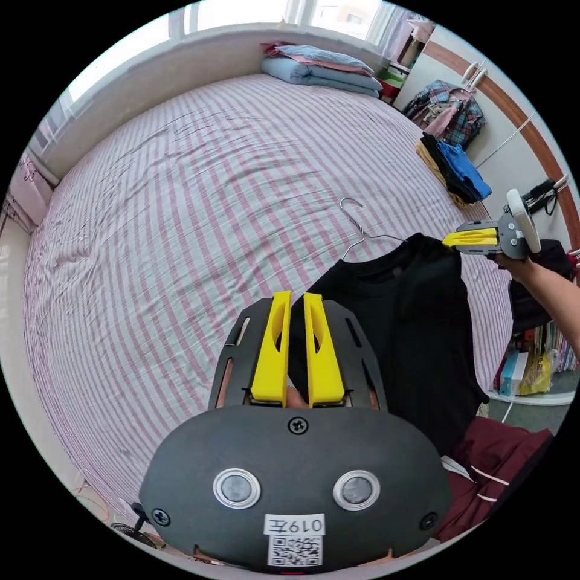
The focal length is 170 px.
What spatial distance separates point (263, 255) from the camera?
1.078 ft

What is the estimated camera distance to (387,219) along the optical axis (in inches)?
14.77

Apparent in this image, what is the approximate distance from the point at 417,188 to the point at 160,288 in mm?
793

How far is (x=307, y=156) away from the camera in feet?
1.232

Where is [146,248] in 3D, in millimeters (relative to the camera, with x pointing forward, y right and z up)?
(291, -331, 105)

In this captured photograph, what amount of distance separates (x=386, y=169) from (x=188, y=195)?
1.913 ft

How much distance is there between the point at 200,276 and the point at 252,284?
0.105 m

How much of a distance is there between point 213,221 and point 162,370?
330 mm

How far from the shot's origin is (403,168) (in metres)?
0.429

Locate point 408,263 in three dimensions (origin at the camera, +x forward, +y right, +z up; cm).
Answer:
(35.1, 27.7, 7.7)

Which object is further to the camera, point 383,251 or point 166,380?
point 383,251

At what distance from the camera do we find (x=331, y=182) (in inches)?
14.48

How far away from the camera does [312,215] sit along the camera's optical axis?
34.8 cm

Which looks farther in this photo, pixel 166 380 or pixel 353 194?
pixel 353 194

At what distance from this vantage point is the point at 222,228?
323 mm

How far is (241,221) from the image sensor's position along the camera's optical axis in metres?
0.330

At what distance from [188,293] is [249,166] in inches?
13.25

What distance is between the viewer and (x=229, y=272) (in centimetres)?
31.6

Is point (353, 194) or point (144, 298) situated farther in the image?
point (353, 194)

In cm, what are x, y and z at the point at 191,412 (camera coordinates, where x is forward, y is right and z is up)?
(26.1, -20.8, -23.9)

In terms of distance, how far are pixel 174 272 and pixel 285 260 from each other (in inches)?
9.02
